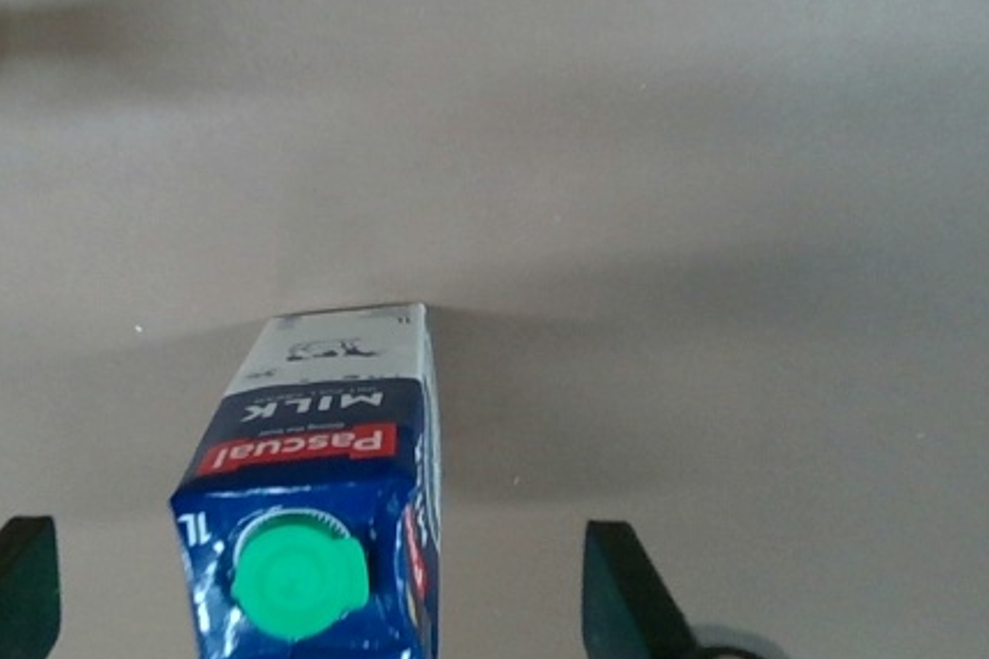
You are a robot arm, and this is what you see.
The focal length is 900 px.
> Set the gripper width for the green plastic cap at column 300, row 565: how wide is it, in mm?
It's about 35 millimeters across.
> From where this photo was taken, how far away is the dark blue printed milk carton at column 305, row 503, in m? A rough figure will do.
It's 0.24 meters away.
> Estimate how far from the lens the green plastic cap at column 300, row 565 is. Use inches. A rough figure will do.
Its depth is about 9 inches.
